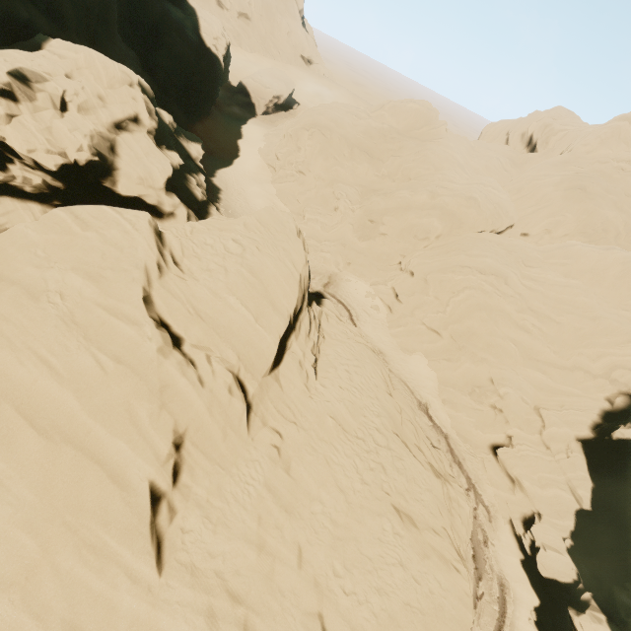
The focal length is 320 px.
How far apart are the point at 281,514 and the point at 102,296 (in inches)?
363

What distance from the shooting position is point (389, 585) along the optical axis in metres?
10.8

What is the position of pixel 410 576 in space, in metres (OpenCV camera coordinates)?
(3.37, 9.24, 11.18)

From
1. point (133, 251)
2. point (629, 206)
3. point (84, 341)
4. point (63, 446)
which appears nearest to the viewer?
point (63, 446)

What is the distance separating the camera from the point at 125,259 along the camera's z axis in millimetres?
10555

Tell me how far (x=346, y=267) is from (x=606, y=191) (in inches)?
1048

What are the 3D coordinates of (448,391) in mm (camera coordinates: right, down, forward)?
(11375, 6554, 27062)

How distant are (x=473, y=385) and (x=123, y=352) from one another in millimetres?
25705

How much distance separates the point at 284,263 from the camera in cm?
1505

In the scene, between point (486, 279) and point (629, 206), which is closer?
point (486, 279)

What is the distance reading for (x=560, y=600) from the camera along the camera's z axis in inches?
692

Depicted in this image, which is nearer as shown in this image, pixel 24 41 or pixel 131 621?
pixel 131 621

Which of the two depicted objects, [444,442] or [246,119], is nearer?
[444,442]

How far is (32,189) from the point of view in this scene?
21094 mm

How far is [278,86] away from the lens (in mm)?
56906

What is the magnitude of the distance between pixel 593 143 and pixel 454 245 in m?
21.3

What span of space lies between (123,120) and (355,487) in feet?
94.1

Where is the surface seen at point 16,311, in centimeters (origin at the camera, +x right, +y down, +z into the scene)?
(-862, -13, 909)

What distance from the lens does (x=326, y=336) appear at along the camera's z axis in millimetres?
18953

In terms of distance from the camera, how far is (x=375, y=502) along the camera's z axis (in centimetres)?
1297

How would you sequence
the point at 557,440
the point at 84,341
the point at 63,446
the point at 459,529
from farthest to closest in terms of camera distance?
the point at 557,440, the point at 459,529, the point at 84,341, the point at 63,446

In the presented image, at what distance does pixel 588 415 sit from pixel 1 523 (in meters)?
30.4

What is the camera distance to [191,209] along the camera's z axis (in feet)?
93.8
